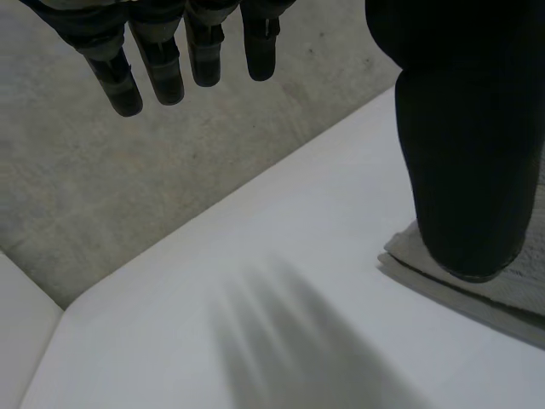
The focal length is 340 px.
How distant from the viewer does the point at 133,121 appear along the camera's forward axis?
23.33 inches

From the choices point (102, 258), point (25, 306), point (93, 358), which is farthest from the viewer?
point (102, 258)

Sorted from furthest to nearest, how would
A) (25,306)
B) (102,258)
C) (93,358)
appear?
(102,258), (25,306), (93,358)

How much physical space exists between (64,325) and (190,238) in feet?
0.80

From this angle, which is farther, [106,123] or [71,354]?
[106,123]

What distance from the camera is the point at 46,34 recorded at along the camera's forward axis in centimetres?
52.3

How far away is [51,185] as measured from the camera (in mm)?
574

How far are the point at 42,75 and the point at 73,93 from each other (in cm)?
4.9

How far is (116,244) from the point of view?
2.069 feet

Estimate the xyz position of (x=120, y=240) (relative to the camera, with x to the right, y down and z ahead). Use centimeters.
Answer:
(-29.0, 6.3, 63.2)

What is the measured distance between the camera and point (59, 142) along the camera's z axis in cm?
56.3

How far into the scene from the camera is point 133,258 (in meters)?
0.64

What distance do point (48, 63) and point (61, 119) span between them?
0.288 feet

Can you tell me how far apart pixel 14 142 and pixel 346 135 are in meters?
0.57

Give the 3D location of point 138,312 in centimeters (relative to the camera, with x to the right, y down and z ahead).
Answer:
(-18.0, 14.0, 44.3)

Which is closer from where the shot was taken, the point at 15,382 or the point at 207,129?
the point at 15,382

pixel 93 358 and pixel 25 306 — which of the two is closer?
pixel 93 358

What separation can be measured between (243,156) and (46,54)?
1.191 feet

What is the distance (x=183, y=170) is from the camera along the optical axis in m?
0.64

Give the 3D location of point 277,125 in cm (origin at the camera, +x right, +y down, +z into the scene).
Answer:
(0.8, -16.6, 68.1)

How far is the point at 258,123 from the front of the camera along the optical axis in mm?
667

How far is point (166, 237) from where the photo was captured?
648 millimetres

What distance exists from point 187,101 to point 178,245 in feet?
0.87
